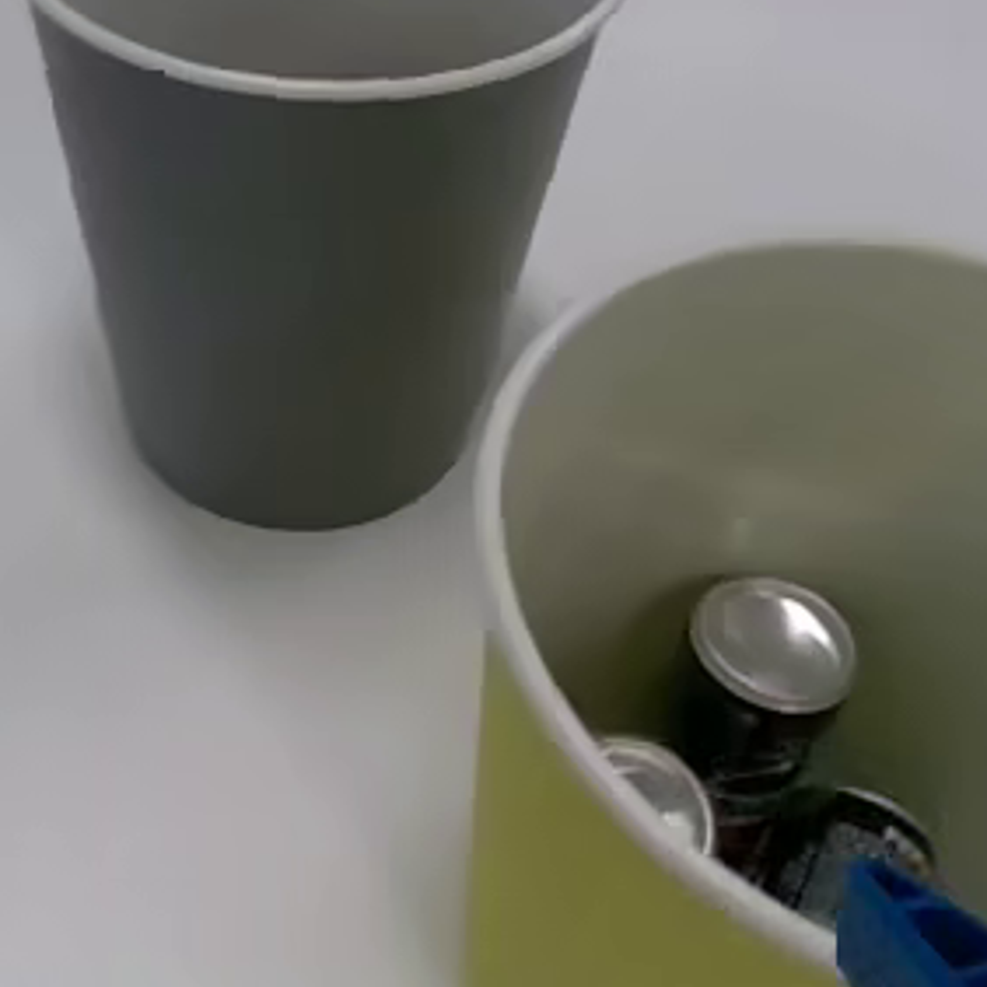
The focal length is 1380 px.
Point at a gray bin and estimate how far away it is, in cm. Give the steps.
Position in the image: (320, 271)
Edge pixels: (39, 54), (535, 228)
Size in the image = sqrt((535 - 39)**2 + (228 - 54)**2) = 526 px
Real size ~ 17.5 cm
Distance from the camera = focal length * real size / size in the image = 1380 * 17.5 / 526 = 45.9 cm
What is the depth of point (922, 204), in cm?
71.4
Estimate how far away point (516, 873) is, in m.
0.33
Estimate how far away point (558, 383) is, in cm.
33.2
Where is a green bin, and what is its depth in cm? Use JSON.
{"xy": [645, 971], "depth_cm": 28.4}
